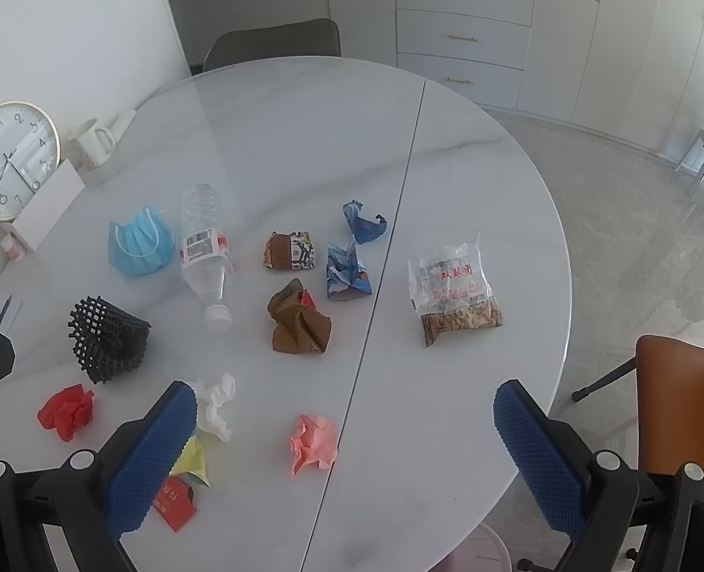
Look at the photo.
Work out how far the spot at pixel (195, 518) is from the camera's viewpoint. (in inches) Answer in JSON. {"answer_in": 10.8}
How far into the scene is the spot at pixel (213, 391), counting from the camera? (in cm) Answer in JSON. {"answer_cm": 32.1}
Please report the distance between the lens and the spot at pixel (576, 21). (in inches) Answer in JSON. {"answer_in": 51.2}
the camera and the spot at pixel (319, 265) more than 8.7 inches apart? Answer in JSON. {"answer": true}
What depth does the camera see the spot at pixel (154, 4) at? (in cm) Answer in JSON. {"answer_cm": 71.7}
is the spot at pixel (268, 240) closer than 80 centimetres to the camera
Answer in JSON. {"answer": true}
